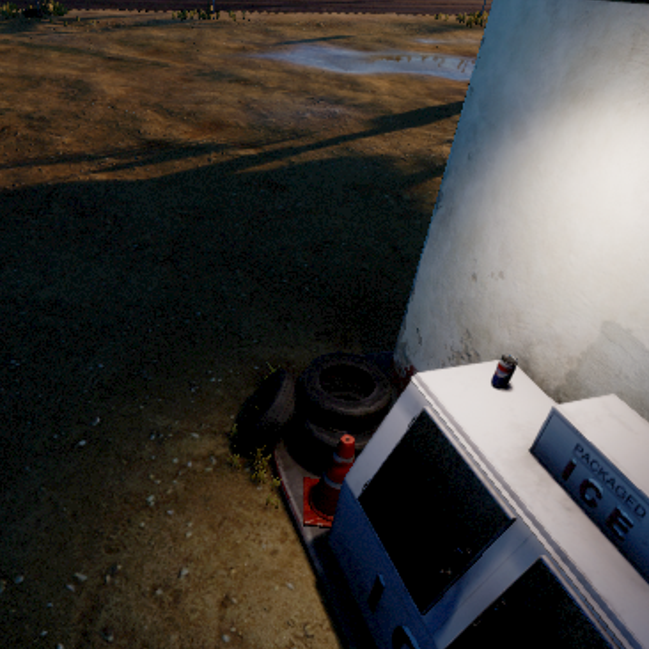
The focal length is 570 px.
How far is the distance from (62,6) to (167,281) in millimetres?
18954

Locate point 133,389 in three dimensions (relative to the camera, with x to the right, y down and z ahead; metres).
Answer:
(-1.83, 0.62, 5.19)

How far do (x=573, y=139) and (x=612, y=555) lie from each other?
1.88 meters

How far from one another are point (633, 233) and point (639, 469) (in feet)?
3.33

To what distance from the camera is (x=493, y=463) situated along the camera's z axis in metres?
2.74

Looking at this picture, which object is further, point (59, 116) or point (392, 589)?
point (59, 116)

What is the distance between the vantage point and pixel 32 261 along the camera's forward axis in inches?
271

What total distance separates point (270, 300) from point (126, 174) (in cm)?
450

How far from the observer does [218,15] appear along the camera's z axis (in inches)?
862

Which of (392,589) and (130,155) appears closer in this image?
(392,589)

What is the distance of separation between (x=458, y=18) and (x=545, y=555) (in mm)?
27957

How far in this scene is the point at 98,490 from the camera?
4.18m

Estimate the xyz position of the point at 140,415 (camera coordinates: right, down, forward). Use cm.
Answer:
(-166, 82, 488)

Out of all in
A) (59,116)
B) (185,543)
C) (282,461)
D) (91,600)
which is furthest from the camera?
(59,116)

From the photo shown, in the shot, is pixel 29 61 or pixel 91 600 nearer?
pixel 91 600

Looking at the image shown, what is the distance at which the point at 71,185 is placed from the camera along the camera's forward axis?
8.80 metres

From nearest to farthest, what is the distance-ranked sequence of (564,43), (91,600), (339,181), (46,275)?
(564,43)
(91,600)
(46,275)
(339,181)

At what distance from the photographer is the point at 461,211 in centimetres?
373

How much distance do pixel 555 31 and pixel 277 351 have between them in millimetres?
3688

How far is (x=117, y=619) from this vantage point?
3.39 m

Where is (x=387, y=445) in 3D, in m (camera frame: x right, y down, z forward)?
(0.34, 0.70, 3.30)

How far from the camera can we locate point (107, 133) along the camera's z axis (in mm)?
10986

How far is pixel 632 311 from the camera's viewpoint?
2.77 metres
